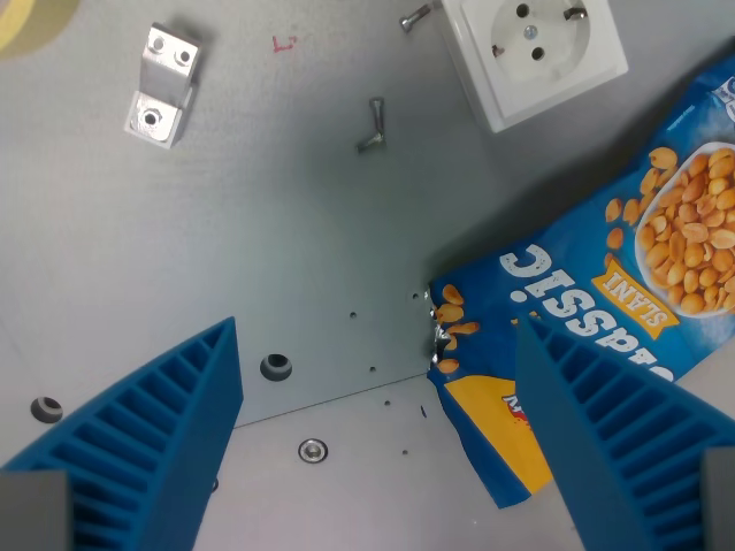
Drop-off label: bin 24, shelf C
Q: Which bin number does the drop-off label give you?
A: The label gives bin 24.
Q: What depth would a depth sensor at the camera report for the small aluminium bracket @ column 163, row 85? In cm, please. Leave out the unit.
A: 32.1
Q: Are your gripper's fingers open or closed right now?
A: They are open, with a wide gap between them.
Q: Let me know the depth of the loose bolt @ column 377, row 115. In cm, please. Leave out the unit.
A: 34.1
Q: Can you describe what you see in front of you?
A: I see a grey metal surface with several holes in it, and my two blue ribbed fingers reach in from the bottom corners. A blue snack bag with pictures of peanuts lies on the right, and a white power socket is at the top. A small metal bracket and a couple of loose screws or bolts are also on the surface.
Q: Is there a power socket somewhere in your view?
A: Yes, there is.
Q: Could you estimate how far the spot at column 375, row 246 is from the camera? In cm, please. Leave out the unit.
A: 36.9
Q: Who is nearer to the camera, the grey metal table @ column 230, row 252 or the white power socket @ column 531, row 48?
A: white power socket
